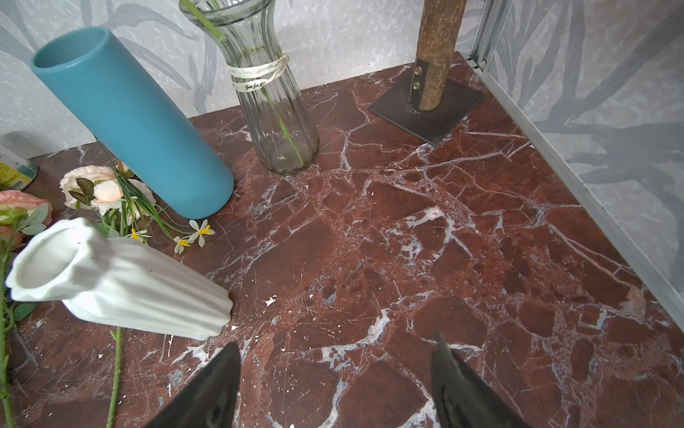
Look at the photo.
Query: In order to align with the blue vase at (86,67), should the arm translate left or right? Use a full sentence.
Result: Relative to the end effector, the blue vase at (86,67) falls on the left.
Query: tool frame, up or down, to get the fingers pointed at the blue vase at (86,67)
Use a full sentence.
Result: In gripper coordinates, pointing straight at the blue vase at (86,67) requires the gripper to move up.
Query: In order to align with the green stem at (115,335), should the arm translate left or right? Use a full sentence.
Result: Relative to the end effector, the green stem at (115,335) falls on the left.
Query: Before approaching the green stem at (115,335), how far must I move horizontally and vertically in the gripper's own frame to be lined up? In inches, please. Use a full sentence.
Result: In the gripper's own frame, pointing the fingers straight at the green stem at (115,335) calls for a shift of 10.9 inches to the left and 6.8 inches down.
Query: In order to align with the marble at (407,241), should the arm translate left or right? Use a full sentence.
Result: Relative to the end effector, the marble at (407,241) falls on the right.
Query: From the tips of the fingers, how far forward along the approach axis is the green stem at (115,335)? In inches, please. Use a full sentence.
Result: Depth-wise, along the approach, the green stem at (115,335) lies in front of the fingers by 5.6 inches.
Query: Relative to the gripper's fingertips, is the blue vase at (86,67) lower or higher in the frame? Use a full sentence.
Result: The blue vase at (86,67) is higher in the frame.
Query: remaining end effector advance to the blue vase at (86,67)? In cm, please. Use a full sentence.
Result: In the pointing direction, the distance still to close between the jaws and the blue vase at (86,67) is 17.2 centimetres.
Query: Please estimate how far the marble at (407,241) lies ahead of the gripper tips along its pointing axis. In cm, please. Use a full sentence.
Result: The gripper's remaining advance to be level with the marble at (407,241) is 20.6 centimetres.
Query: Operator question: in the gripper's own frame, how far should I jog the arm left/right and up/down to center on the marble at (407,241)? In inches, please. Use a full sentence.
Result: To line the gripper up with the marble at (407,241) in its own frame, it should move 3.7 inches to the right and 3.2 inches down.
